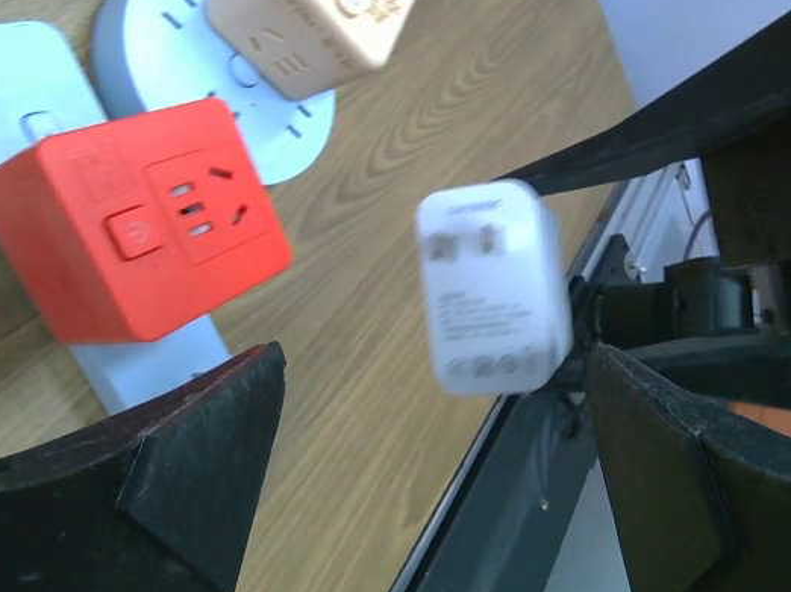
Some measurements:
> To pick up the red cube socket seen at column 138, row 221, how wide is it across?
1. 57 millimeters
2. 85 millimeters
1
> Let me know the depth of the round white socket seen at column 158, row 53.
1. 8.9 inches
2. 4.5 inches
1
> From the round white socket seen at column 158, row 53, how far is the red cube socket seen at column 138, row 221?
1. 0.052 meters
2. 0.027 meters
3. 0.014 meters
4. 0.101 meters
4
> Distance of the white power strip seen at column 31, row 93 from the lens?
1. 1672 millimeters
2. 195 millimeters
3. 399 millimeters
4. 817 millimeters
2
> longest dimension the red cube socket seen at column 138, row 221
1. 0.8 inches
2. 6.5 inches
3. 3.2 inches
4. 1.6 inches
3
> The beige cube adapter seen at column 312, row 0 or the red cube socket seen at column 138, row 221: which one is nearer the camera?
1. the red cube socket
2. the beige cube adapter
1
